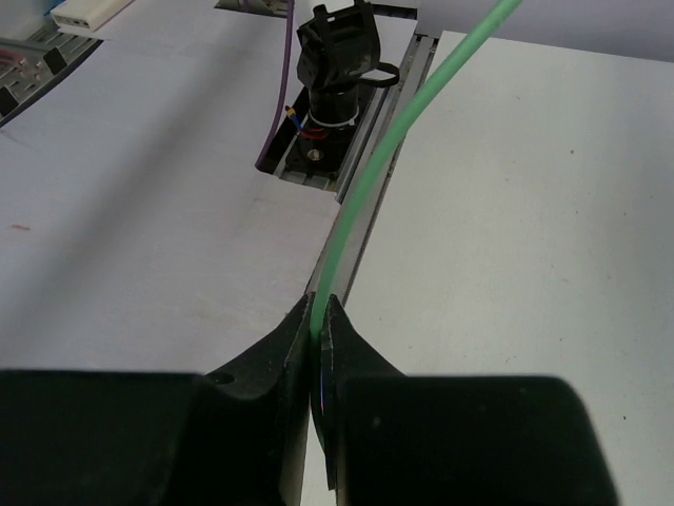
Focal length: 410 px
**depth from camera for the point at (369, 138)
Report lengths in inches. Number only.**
21.5

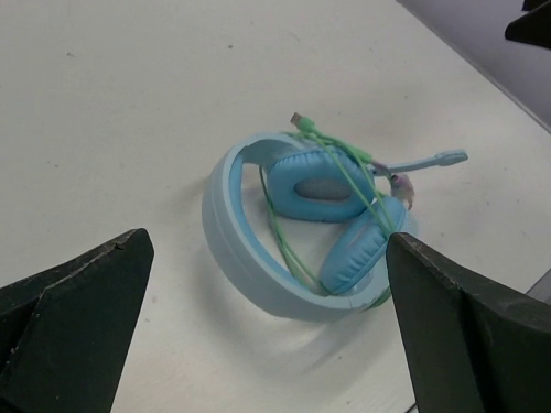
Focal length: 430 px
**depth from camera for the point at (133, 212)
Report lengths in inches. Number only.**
16.8

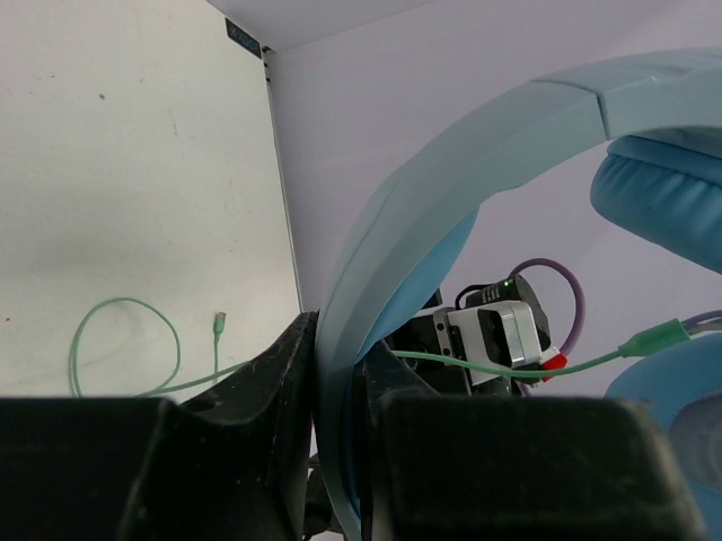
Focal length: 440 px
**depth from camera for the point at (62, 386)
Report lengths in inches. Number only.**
16.2

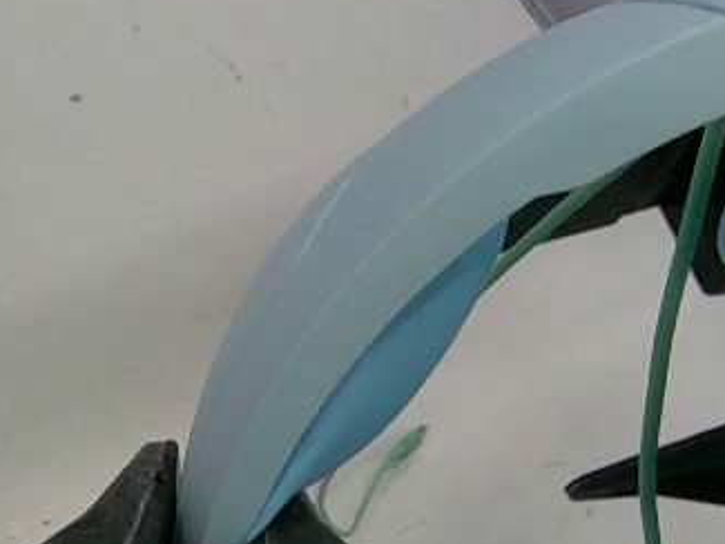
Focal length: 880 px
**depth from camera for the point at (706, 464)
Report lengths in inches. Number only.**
10.2

